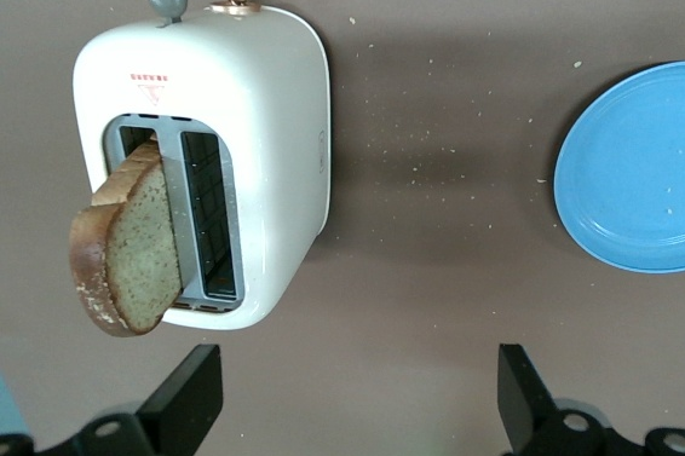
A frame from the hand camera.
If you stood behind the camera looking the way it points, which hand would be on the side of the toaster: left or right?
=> Left.
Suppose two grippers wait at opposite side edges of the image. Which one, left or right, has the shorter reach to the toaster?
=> Left.
